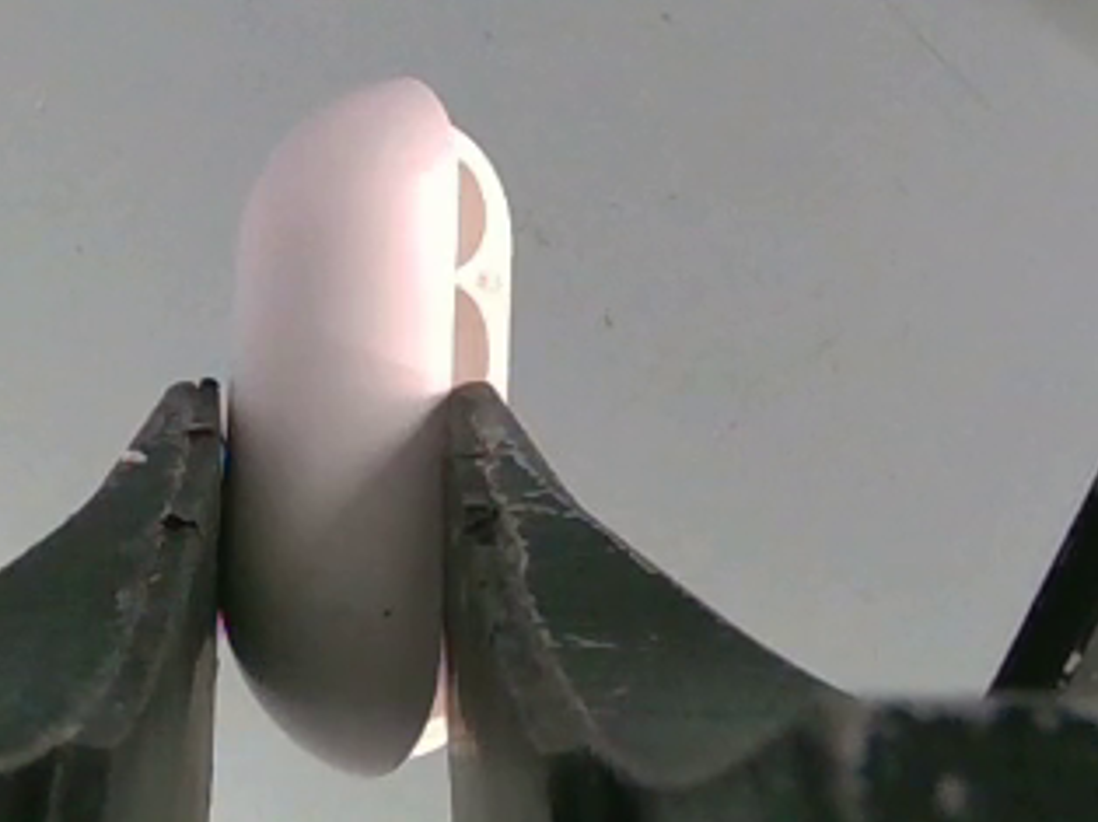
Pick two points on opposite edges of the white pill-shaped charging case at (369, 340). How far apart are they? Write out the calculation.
Physical size ~ 6.3 cm
Opposite edges: (346, 766), (383, 85)
Size in the image = sqrt((383 - 346)**2 + (766 - 85)**2) = 682 px
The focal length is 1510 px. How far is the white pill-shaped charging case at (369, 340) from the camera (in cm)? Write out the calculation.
Depth = focal length * physical size / size in the image = 1510 * 6.3 / 682 = 13.9 cm
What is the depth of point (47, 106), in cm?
35.9
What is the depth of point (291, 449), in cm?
13.3
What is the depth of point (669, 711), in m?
0.074
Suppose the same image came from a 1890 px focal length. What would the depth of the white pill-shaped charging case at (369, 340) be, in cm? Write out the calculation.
Depth = focal length * physical size / size in the image = 1890 * 6.3 / 682 = 17.5 cm
